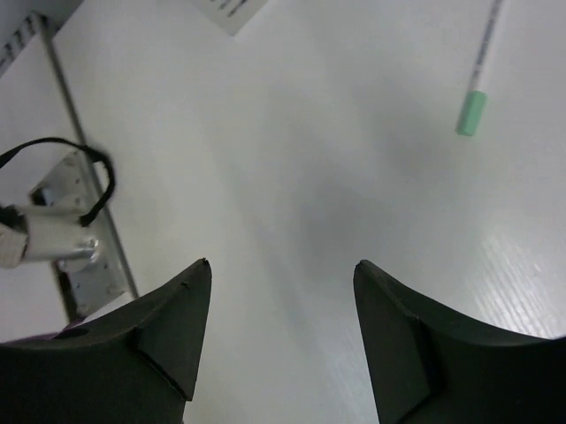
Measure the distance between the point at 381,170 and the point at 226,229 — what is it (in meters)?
0.162

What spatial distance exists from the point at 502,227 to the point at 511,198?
0.022m

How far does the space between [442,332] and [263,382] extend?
0.972 feet

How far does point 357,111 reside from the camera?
0.295m

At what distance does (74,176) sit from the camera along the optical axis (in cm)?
43.6

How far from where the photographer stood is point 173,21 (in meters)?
0.387

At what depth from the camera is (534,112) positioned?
24.1 centimetres

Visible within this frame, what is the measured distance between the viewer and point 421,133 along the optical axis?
27.3cm

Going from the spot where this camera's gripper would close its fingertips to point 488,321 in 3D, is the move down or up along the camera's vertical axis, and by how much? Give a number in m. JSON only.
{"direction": "down", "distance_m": 0.055}

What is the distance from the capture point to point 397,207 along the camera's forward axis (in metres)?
0.280

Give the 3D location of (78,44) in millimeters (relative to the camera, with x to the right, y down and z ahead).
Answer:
(-283, -231, 461)

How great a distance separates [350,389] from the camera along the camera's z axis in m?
0.294

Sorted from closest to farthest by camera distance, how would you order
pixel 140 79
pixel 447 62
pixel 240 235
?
pixel 447 62, pixel 240 235, pixel 140 79

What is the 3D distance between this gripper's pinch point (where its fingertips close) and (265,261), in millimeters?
184

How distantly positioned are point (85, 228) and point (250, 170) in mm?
227

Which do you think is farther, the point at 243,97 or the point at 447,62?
the point at 243,97

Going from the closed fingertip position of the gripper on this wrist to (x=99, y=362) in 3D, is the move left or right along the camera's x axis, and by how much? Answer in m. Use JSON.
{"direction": "left", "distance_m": 0.030}

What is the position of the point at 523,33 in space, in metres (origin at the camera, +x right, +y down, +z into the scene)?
(0.166, -0.130, 0.244)

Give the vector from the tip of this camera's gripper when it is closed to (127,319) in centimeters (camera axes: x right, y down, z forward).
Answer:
(-3.6, 0.3, -6.5)

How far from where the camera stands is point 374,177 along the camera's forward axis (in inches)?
11.34

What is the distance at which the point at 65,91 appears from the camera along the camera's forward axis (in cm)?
46.7

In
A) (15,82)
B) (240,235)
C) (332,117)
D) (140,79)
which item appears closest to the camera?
(332,117)

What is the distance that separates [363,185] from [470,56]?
0.124 metres

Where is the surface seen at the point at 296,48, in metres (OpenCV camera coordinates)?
(0.007, -0.156, 0.321)

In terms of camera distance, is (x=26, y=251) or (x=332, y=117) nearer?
(x=332, y=117)

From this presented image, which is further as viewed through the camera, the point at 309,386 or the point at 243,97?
the point at 243,97

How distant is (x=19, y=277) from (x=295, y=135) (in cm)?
47.7
